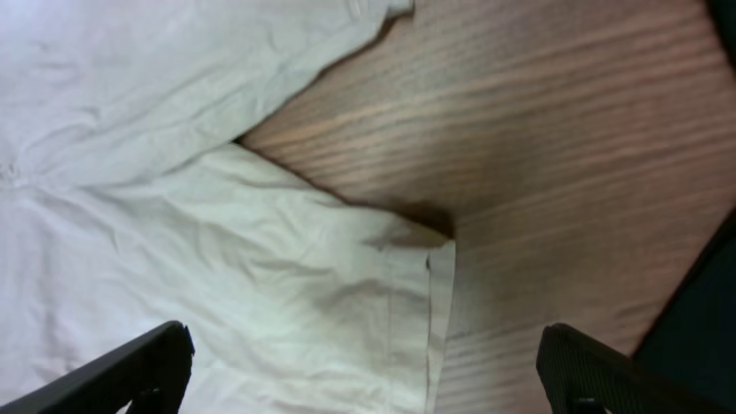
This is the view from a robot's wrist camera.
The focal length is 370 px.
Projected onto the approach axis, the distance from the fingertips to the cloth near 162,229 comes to 17.7 cm.
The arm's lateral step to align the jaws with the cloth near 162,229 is 15.5 cm left.
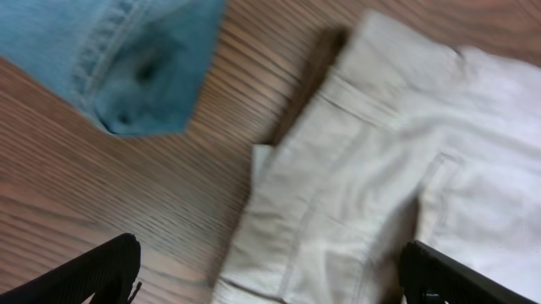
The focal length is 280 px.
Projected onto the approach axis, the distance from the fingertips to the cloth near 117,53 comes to 6.1 cm.
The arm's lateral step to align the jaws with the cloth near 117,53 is 7.0 cm left.
